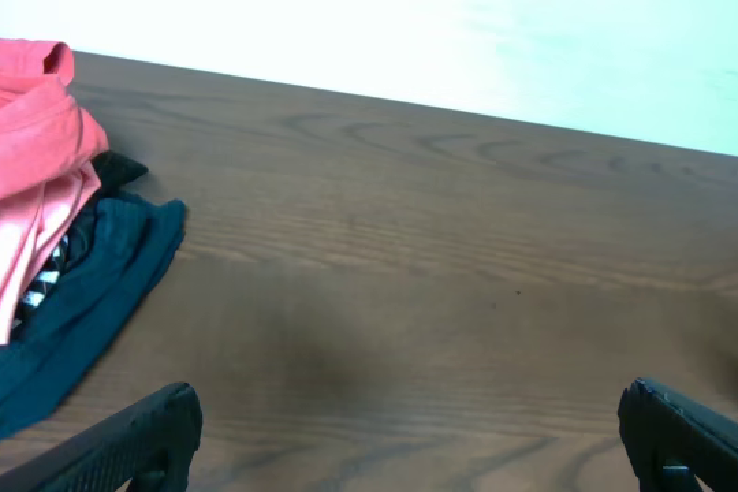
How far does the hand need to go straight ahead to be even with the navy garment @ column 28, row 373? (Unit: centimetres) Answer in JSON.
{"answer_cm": 17.5}
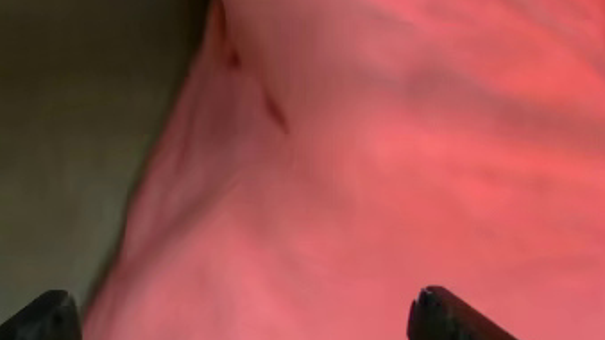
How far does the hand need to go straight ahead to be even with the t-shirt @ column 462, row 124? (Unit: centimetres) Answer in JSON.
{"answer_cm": 11.8}
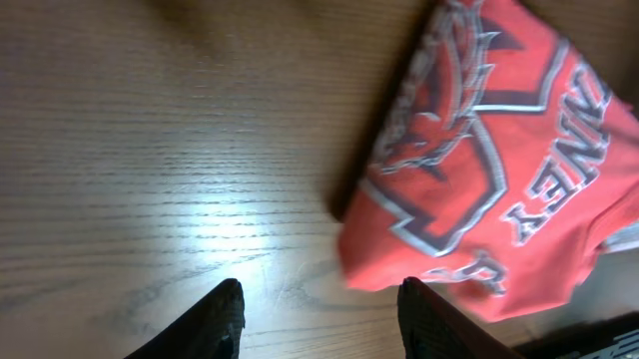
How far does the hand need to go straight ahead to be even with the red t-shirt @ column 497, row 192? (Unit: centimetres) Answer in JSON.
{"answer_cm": 11.2}
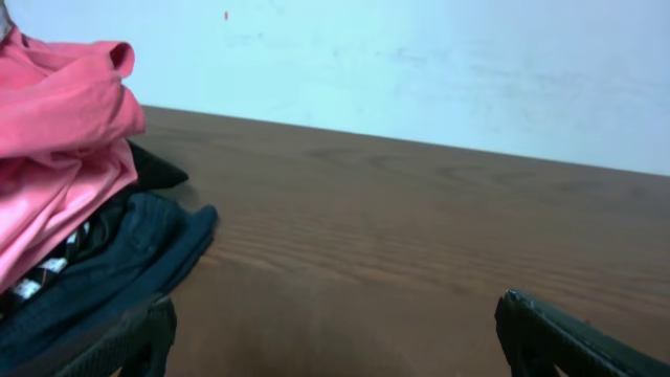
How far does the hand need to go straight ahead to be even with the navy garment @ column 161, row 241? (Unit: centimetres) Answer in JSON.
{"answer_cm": 17.8}
